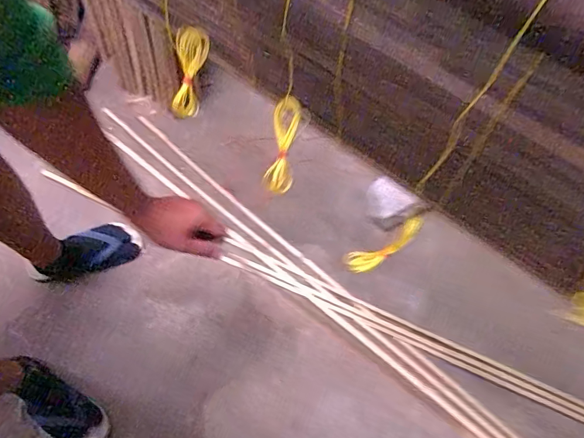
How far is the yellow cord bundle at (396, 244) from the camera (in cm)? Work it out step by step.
Endpoints: (345, 266), (423, 221)
True size ≈ 9.8 cm
Apparent size = √((423 − 345)² + (266 − 221)²) = 90 px
Focal length ≈ 440 px
Distance = focal length × true size / apparent size = 440 × 9.8 / 90 = 47.9 cm
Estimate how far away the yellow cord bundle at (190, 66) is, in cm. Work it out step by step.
Endpoints: (193, 26), (186, 117)
True size ≈ 10.5 cm
Apparent size = √((193 − 186)² + (117 − 26)²) = 91 px
Distance = focal length × true size / apparent size = 440 × 10.5 / 91 = 50.8 cm
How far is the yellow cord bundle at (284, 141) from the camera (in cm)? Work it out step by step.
Endpoints: (290, 95), (276, 194)
True size ≈ 10.2 cm
Apparent size = √((290 − 276)² + (194 − 95)²) = 100 px
Distance = focal length × true size / apparent size = 440 × 10.2 / 100 = 44.9 cm
